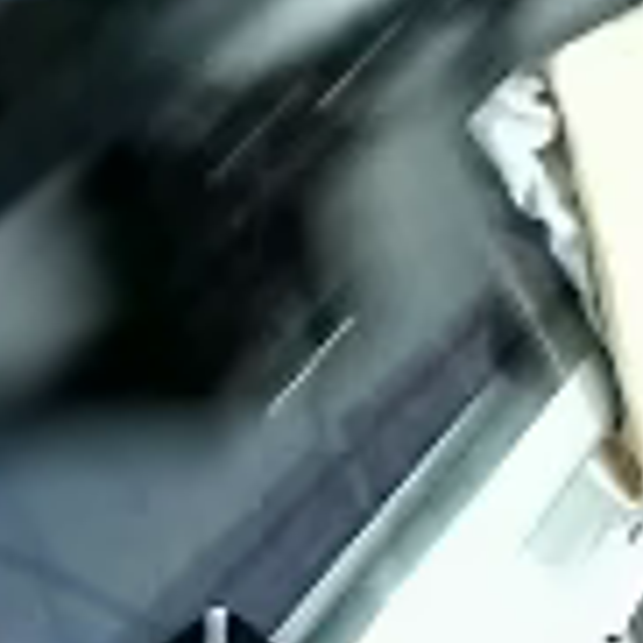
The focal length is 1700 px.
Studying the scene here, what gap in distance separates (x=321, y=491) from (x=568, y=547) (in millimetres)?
207

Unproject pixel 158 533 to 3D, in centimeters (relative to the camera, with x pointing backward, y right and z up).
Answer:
(-60.7, -5.8, -7.6)

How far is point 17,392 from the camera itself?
21.95 inches

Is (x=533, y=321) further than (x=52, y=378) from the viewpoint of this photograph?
Yes

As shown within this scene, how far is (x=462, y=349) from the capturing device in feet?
2.65

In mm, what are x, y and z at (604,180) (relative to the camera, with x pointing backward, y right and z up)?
(-878, 143, 71)

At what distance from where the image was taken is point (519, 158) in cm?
85.9

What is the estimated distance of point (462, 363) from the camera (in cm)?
80.4

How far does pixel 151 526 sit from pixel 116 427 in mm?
39

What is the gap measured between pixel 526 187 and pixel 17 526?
1.311 feet

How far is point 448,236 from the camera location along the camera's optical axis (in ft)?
2.67

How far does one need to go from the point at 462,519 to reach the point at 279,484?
0.14m

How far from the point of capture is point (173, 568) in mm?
611

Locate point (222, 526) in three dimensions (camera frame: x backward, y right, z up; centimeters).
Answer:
(-63.7, -3.7, -7.7)

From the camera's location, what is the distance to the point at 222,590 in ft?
2.07

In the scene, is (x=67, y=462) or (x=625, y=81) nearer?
(x=67, y=462)

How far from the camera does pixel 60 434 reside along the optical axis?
0.57m

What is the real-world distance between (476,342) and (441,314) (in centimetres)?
3.2

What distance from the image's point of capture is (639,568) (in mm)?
891

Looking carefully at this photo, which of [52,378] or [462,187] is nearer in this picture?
[52,378]

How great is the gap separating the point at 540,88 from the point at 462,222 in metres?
0.08
